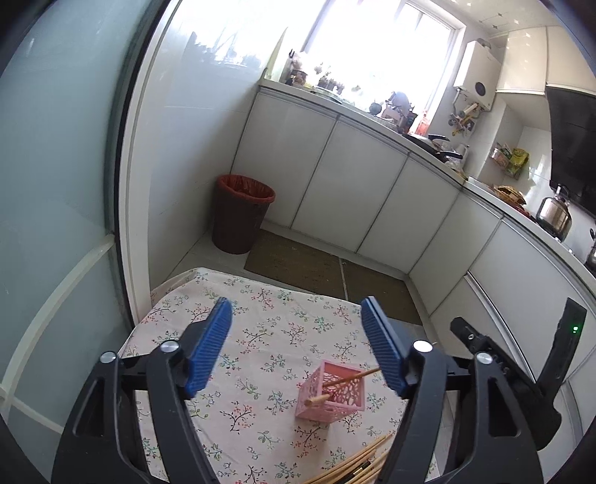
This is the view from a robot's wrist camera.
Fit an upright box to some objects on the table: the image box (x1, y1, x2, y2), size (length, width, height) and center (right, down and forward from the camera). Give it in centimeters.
pink plastic basket: [295, 360, 365, 423], [9.0, 8.3, 10.1], [4.6, 25.1, 30.8] cm

